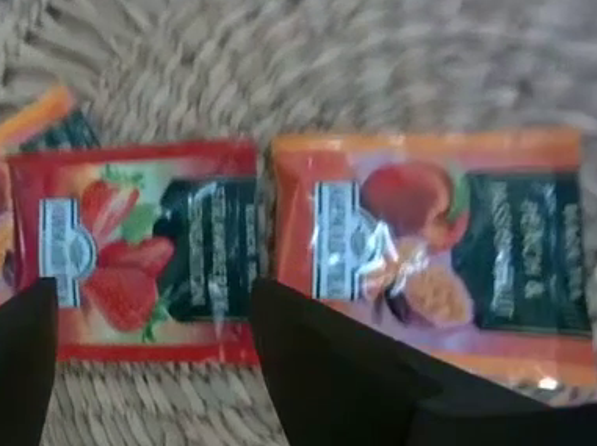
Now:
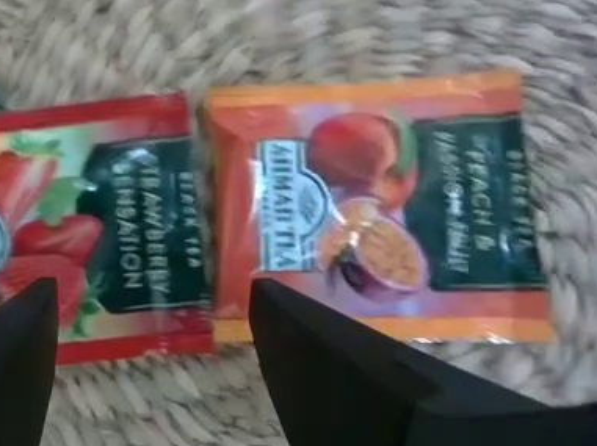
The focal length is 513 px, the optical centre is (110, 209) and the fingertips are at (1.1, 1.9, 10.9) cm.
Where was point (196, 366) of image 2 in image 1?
[248, 375]
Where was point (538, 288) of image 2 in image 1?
[582, 335]
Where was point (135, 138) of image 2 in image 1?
[208, 175]
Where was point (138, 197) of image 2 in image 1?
[207, 225]
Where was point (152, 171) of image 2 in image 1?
[221, 203]
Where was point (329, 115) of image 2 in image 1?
[385, 162]
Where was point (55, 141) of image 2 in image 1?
[139, 174]
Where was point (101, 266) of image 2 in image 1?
[170, 281]
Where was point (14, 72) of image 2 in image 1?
[109, 111]
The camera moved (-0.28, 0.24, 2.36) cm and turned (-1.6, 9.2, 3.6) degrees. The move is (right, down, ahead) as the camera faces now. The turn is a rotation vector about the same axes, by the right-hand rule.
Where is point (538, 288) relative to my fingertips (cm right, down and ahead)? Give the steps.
Match in image 1: (582, 335)
Lens distortion: small
Without the rotation = (582, 335) rotated by (1.6, -9.2, -3.6) degrees = (452, 282)
Shift in x = 452 - 538 = -86 px
Pixels from centre = 452 - 110 = 342 px
Depth = (focal length * move right - pixels from centre * move ahead) / shift = (513 * (-0.28) - 342 * 2.36) / (-86) = (-143.64 - 807.12) / (-86) = -950.76 / (-86) = 11.1 cm
Right of the camera = (x - centre x) * depth / focal length = (538 - 110) * 11.1 / 513 = 9.3 cm
Down from the camera = (y - centre y) * depth / focal length = (288 - 209) * 11.1 / 513 = 1.7 cm
Offset = (right, down, depth) - fingertips = (9.3, 1.7, 11.1) - (1.1, 1.9, 10.9) = (8.2, -0.2, 0.2) cm
If I closed now, would that point be between the fingertips? no
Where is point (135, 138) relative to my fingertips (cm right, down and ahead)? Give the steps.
Match in image 1: (208, 175)
Lens distortion: small
Without the rotation = (208, 175) rotated by (1.6, -9.2, -3.6) degrees = (122, 158)
Shift in y = 158 - 138 = 20 px
Pixels from centre = 158 - 209 = -51 px
Depth = (focal length * move down - pixels from centre * move ahead) / shift = (513 * 0.24 - (-51) * 2.36) / 20 = (123.12 - (-120.36)) / 20 = 243.48 / 20 = 12.2 cm
Right of the camera = (x - centre x) * depth / focal length = (135 - 110) * 12.2 / 513 = 0.6 cm
Down from the camera = (y - centre y) * depth / focal length = (138 - 209) * 12.2 / 513 = -1.7 cm
Offset = (right, down, depth) - fingertips = (0.6, -1.7, 12.2) - (1.1, 1.9, 10.9) = (-0.5, -3.6, 1.3) cm
If I closed now, would that point be between the fingertips? no
